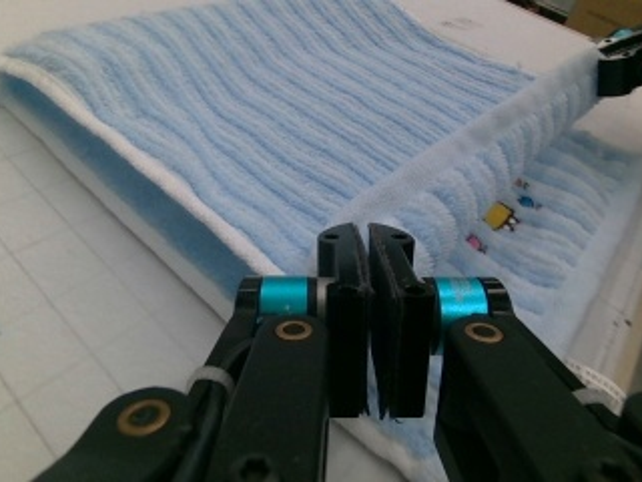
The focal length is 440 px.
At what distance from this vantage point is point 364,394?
82 millimetres

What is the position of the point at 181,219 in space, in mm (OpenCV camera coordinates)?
(-51, -8, 158)

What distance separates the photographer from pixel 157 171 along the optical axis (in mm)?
155

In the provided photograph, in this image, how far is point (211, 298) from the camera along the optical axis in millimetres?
143

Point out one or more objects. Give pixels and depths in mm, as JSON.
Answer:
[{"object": "towel", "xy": [295, 129], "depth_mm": 215}]

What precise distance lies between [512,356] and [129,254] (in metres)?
0.126

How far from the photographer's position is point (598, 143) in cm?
28.8

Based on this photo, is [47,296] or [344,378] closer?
[344,378]

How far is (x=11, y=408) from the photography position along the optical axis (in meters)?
0.108

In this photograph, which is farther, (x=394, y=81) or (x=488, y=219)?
(x=394, y=81)

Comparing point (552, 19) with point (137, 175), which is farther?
point (552, 19)

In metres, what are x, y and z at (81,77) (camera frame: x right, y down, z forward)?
(-0.103, -0.071, 0.186)

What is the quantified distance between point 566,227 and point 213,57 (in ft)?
0.663

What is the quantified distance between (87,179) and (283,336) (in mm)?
135

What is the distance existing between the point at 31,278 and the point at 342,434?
106 mm

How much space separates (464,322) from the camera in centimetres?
7.3

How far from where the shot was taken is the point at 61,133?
17.8cm

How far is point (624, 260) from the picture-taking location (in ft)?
0.675
